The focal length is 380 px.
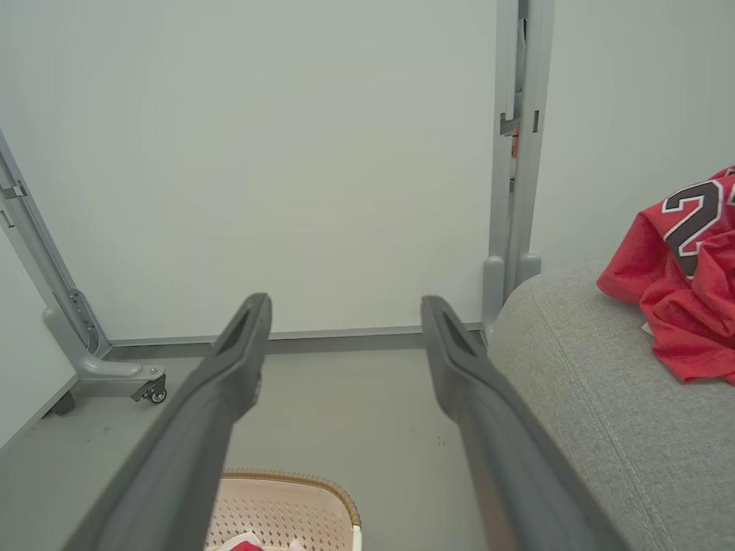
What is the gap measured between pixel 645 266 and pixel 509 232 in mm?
396

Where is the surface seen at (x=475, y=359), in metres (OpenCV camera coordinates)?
(0.024, 0.019, 0.087)

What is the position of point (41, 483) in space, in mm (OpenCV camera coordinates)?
(-622, 400, 641)

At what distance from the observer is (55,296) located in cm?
76.3

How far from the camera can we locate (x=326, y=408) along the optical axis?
0.750m

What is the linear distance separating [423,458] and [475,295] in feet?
1.117

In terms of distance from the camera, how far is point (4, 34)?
584mm

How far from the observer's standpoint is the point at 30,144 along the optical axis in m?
0.675

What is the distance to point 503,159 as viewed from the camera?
67.8 centimetres

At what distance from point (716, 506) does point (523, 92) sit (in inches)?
23.55

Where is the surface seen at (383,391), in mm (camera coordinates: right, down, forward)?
(32, 240, 778)

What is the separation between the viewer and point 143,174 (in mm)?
704

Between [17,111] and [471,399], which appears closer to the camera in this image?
[471,399]

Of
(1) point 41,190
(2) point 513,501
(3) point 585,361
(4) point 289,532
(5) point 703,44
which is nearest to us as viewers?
(2) point 513,501

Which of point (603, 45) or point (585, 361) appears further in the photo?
point (603, 45)

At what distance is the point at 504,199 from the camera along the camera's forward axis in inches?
27.93

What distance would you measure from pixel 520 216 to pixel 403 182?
0.745 ft

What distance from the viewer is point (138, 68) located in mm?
614

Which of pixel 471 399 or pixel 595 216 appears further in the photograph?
pixel 595 216

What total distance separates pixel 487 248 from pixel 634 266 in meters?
0.400

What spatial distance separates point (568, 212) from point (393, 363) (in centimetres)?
46.1

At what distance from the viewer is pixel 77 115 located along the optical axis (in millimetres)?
651

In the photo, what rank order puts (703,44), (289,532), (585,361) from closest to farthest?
(585,361) → (289,532) → (703,44)
